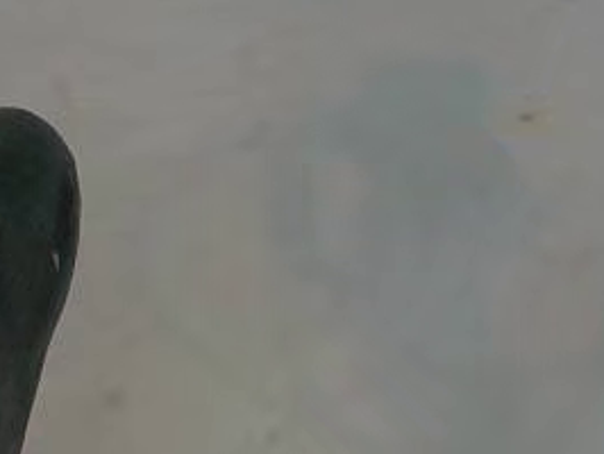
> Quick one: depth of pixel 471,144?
40.9 centimeters
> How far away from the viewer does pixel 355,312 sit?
48.0 centimeters
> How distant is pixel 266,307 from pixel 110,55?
16.6 centimeters
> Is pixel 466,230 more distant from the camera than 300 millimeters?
Yep
